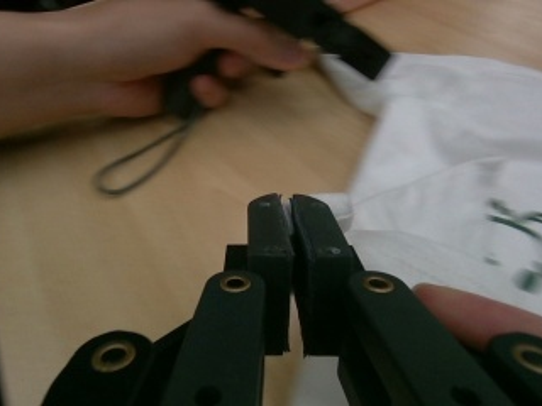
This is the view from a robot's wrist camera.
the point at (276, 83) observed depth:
28.0 cm
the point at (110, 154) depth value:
23.9 cm
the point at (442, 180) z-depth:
21.1 cm
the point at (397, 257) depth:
17.9 cm
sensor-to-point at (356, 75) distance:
27.7 cm
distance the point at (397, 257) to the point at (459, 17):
26.0 cm
